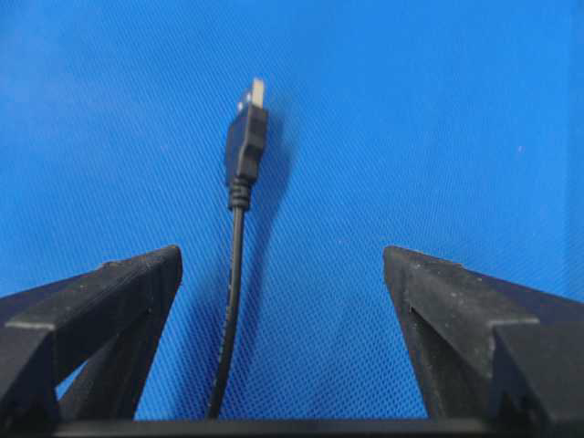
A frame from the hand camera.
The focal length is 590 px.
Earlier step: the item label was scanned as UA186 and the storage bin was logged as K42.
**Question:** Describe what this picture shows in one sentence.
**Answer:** A black cable with a connector on its end lies on a blue surface, between two dark gripper fingers at the bottom of the view.

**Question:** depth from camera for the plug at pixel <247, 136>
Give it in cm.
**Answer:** 17.3 cm

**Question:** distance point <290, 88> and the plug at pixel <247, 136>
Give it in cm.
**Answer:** 4.5 cm

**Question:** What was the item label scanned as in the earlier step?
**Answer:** It was UA186.

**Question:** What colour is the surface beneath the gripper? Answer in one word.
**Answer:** Blue

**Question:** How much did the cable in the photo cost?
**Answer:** The photo can't show what the cable cost.

